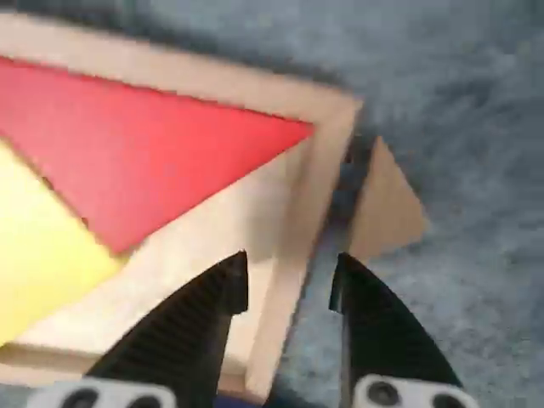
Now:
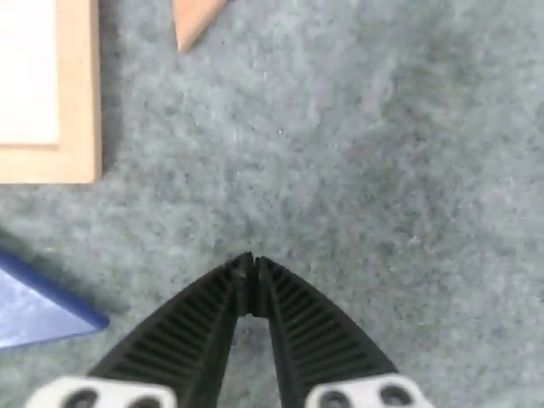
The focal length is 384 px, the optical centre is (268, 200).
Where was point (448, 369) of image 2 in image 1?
out of view
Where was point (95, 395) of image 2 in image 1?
on the gripper
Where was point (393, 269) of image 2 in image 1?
out of view
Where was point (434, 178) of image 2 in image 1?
out of view
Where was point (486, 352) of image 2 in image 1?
out of view
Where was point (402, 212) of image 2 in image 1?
out of view
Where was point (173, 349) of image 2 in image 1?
on the gripper
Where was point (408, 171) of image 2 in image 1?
out of view
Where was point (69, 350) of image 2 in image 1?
out of view
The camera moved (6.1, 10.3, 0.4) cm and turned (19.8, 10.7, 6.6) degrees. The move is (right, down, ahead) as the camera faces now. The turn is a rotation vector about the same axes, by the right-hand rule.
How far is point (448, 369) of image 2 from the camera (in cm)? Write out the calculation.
Match in image 1: out of view, so can't triangulate
Depth ~ 15.1 cm
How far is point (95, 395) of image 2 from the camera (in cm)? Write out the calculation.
Match in image 1: it moves with the camera, so can't triangulate
Depth ~ 7.2 cm
